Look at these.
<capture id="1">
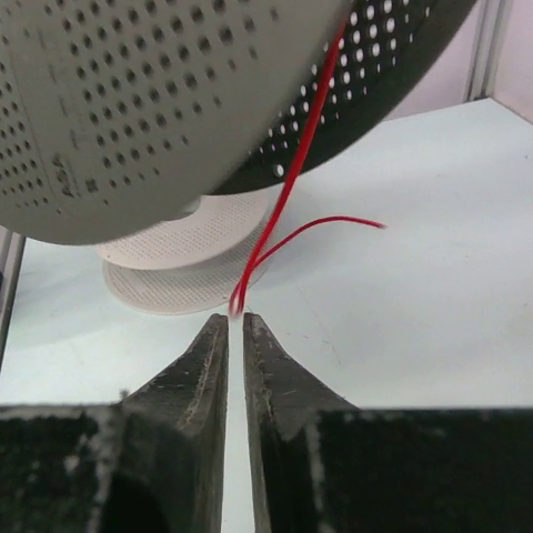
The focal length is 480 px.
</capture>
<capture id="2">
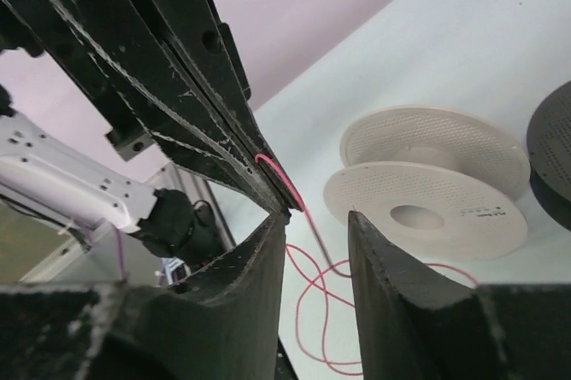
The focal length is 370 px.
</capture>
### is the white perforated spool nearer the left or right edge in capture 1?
left

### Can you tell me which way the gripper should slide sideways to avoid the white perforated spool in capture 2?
left

